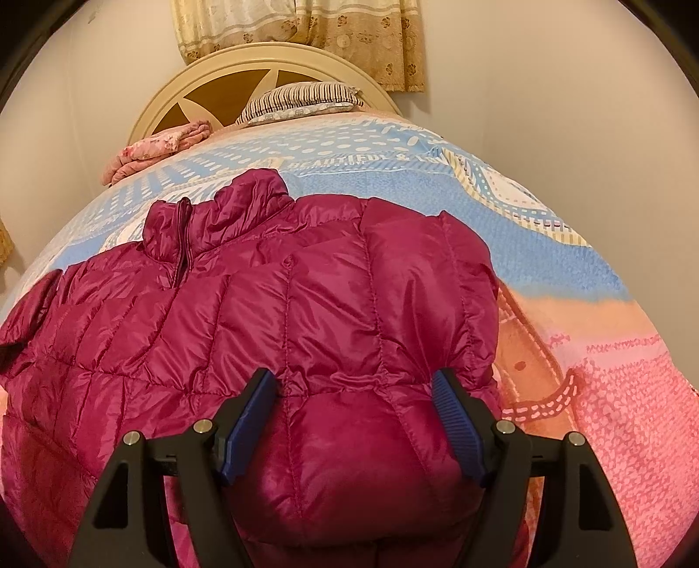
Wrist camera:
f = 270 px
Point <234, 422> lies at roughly 74 mm from the camera.
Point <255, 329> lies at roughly 144 mm from the camera.
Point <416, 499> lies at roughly 84 mm from the camera.
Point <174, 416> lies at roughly 112 mm from the camera.
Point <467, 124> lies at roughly 1392 mm from the camera.
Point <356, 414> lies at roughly 113 mm from the camera.
